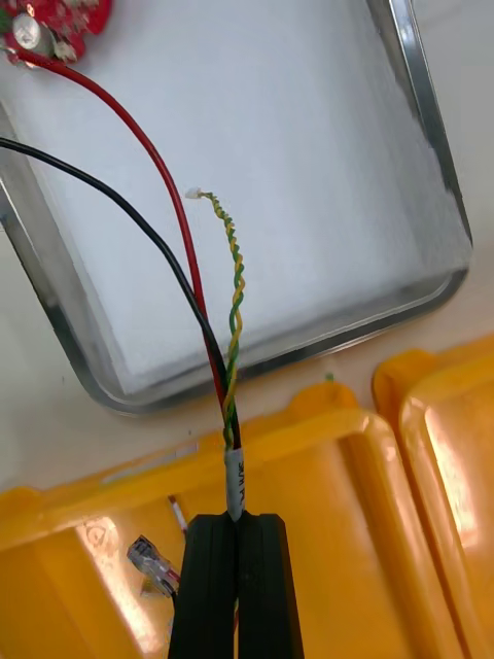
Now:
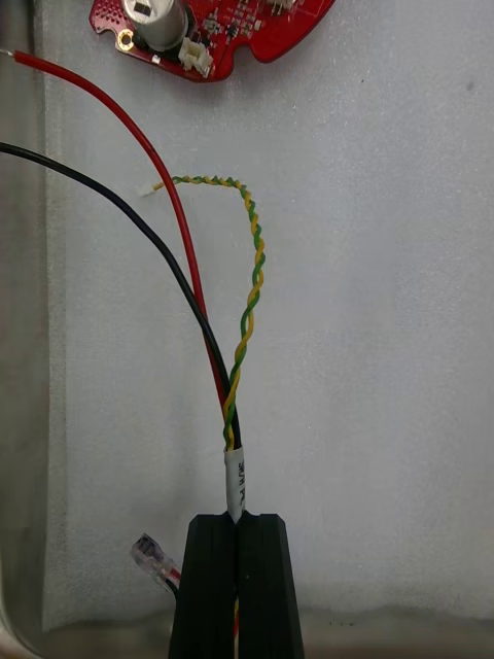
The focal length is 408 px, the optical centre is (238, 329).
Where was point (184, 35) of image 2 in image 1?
[55, 42]
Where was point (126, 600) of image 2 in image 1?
[170, 377]
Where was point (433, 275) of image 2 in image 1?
[250, 107]
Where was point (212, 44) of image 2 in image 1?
[70, 40]
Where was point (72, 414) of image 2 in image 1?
[93, 278]
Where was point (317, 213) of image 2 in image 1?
[169, 104]
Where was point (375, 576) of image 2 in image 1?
[306, 304]
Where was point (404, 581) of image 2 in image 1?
[326, 301]
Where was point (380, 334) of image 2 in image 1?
[236, 155]
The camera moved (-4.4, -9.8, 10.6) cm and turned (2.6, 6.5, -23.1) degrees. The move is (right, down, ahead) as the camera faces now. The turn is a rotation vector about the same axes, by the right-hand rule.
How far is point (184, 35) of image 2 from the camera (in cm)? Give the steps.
Same point in image 1: (55, 42)
Lens distortion: small
With the camera's turn undone = (55, 42) rotated by (-2.6, -6.5, 23.1) degrees = (133, 0)
Parallax in x = 133 − 184 = -51 px
Pixels from centre = 133 − 238 = -105 px
Depth = (focal length × move right − pixels from centre × move ahead) ÷ parallax = (408 × (-4.4) − (-105) × 10.6) ÷ (-51) = (-1795.2 − (-1113)) ÷ (-51) = -682.2 ÷ (-51) = 13.4 cm
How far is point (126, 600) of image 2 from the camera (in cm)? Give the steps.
Same point in image 1: (170, 377)
Lens distortion: small
With the camera's turn undone = (170, 377) rotated by (-2.6, -6.5, 23.1) degrees = (104, 356)
Parallax in y = 356 − 600 = -244 px
Pixels from centre = 356 − 329 = 27 px
Depth = (focal length × move down − pixels from centre × move ahead) ÷ parallax = (408 × (-9.8) − 27 × 10.6) ÷ (-244) = (-3998.4 − 286.2) ÷ (-244) = -4284.6 ÷ (-244) = 17.6 cm
